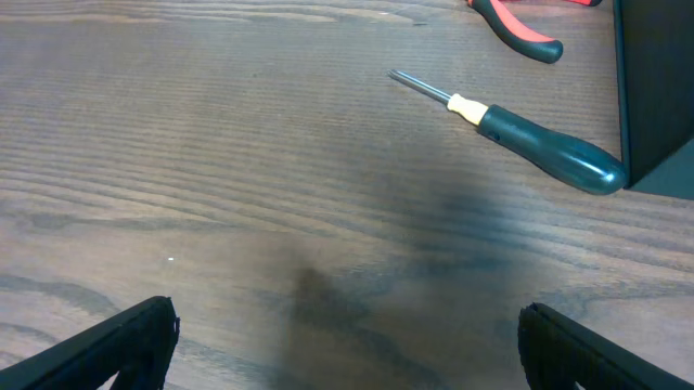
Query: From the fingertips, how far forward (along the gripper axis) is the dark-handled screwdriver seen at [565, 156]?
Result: Something like 10.1 cm.
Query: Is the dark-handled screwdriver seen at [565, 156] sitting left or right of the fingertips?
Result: I'd say right.
